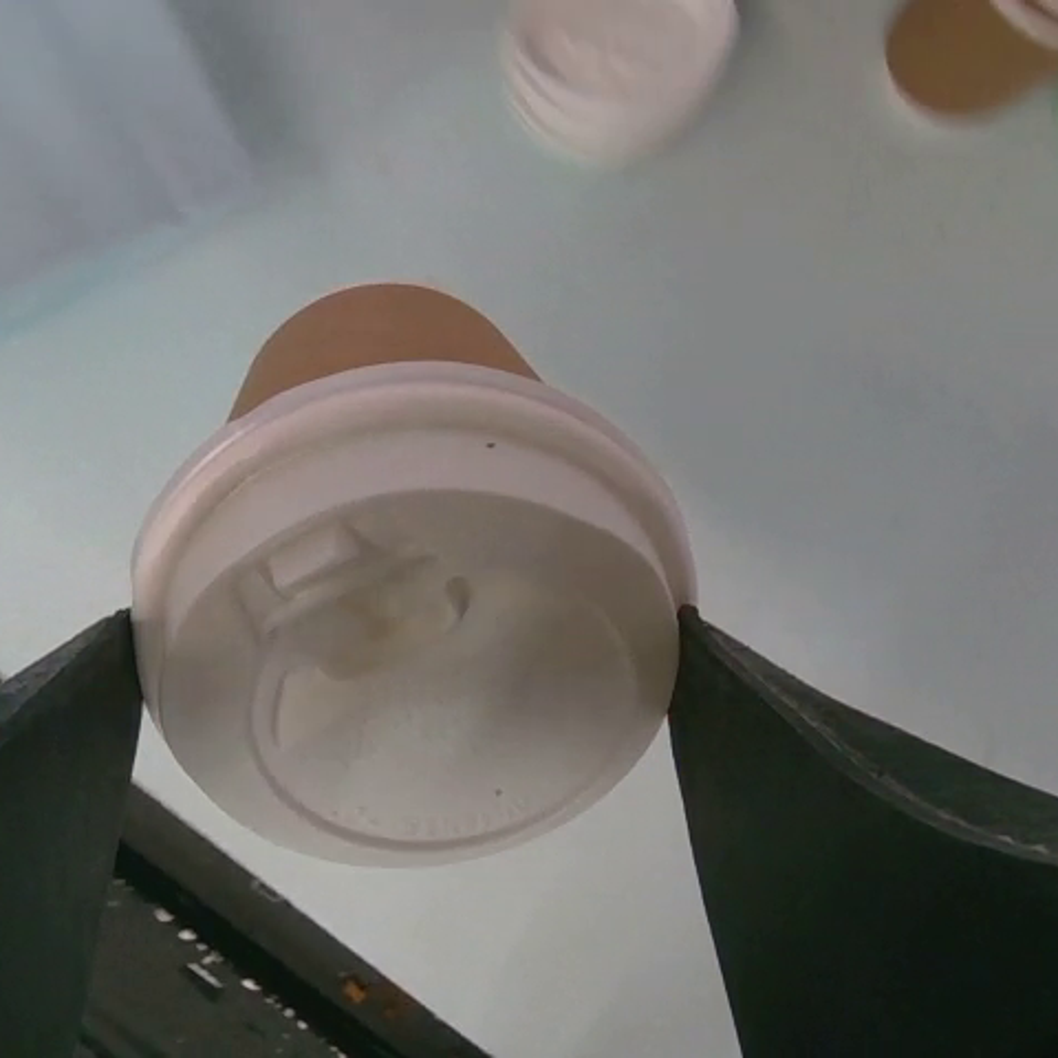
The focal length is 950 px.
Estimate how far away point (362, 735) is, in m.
0.135
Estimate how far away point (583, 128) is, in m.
0.394
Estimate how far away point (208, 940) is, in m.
0.397
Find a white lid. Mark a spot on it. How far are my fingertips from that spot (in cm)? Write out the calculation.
Where the fingertips would meet: pixel (405, 637), depth: about 14.9 cm
White lid: pixel (417, 563), depth: about 11.9 cm
Forward = object depth - fingertip depth = 11.9 - 14.9 = -3.0 cm
Right of the fingertips: about 0.2 cm
Down from the fingertips: about -1.3 cm
Distance = sqrt(forward^2 + right^2 + down^2) = sqrt((-3.0)^2 + 0.2^2 + (-1.3)^2) = 3.3 cm
